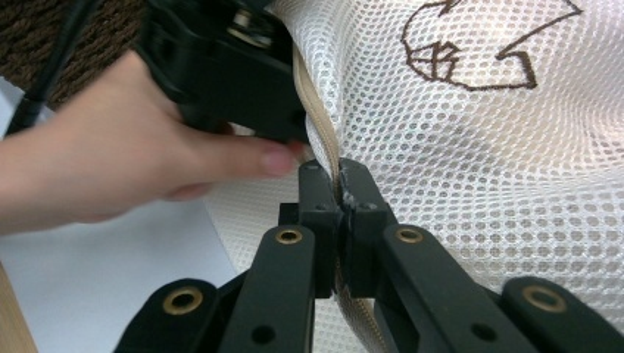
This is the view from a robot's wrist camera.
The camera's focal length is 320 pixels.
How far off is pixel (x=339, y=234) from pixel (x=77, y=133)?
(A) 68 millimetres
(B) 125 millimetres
(B) 125 millimetres

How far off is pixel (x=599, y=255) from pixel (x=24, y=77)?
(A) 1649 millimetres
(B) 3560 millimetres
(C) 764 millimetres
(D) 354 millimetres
(D) 354 millimetres

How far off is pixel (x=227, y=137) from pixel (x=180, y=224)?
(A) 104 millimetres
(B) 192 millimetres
(A) 104 millimetres

